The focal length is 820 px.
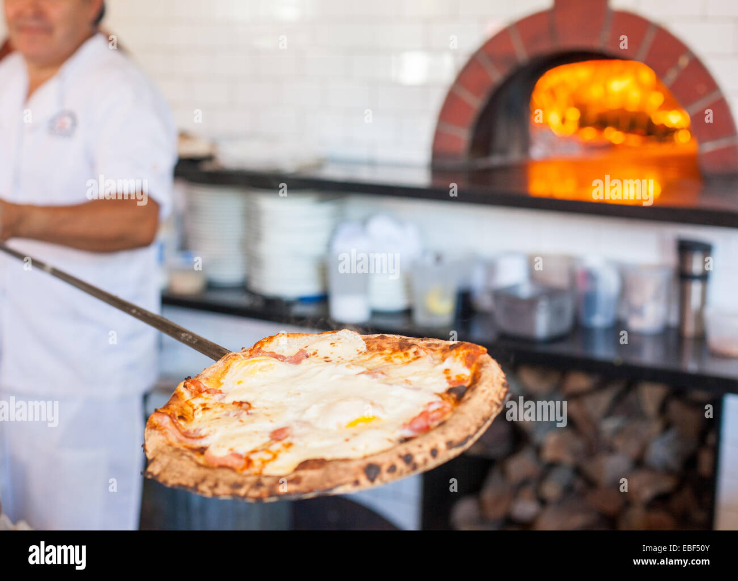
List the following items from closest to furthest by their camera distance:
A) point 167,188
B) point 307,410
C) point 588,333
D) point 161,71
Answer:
point 307,410 → point 167,188 → point 588,333 → point 161,71

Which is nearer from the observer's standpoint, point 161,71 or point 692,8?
point 692,8

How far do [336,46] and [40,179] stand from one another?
132 centimetres

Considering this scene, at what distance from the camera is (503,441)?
2.77m

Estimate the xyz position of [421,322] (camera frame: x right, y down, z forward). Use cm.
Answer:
(17, 10, 260)

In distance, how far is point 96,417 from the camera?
218cm

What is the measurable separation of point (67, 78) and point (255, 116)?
1.19 meters

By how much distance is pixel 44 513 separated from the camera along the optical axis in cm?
220

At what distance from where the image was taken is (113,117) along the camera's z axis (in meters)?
2.04

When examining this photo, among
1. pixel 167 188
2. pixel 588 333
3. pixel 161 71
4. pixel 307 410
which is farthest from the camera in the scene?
pixel 161 71

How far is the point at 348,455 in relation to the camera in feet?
3.01

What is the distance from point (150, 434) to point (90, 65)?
146cm

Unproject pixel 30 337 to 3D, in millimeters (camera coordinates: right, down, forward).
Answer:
(-889, 124, 2143)

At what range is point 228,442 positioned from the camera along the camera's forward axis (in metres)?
0.97

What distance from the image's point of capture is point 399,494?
312 centimetres

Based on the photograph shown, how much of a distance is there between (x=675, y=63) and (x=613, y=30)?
0.71 ft

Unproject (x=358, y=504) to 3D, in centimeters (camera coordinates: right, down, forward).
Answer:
(-4, 74, 281)

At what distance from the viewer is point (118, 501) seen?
2.27 metres

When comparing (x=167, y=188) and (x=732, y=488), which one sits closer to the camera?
(x=167, y=188)

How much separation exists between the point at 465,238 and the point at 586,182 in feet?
1.81

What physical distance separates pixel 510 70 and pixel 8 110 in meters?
1.56

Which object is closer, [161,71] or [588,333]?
[588,333]

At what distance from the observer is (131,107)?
6.65 feet
